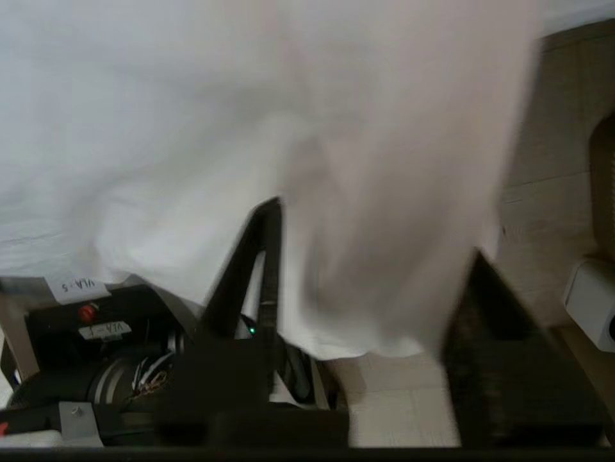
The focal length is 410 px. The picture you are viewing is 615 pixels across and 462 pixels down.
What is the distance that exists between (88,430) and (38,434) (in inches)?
2.63

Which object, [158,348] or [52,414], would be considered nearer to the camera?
[52,414]

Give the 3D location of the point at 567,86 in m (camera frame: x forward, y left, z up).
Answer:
(0.652, -0.422, 0.233)

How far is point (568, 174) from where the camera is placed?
719 mm

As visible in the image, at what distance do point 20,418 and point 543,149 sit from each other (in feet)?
2.857

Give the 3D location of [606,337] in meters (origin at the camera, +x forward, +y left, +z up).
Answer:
(0.705, -0.528, -0.188)

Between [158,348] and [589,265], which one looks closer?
[158,348]

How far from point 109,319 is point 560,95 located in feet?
2.682

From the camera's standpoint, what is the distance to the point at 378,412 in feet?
3.123

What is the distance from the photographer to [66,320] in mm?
686

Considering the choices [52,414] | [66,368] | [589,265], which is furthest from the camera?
[589,265]

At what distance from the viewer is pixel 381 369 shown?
0.893 m

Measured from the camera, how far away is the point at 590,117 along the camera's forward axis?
0.671m

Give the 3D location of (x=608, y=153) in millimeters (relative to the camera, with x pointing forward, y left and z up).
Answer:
(661, -497, 128)

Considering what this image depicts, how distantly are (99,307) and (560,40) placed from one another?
83.5cm

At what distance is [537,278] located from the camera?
82.7cm

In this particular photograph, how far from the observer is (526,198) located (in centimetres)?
75.1

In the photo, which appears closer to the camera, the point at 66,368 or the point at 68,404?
the point at 68,404

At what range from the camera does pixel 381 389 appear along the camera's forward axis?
918mm

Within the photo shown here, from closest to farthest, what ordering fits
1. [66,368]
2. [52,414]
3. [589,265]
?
[52,414] → [66,368] → [589,265]

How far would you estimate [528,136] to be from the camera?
2.298ft

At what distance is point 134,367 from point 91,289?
0.450 ft

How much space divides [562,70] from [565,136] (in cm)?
11.1
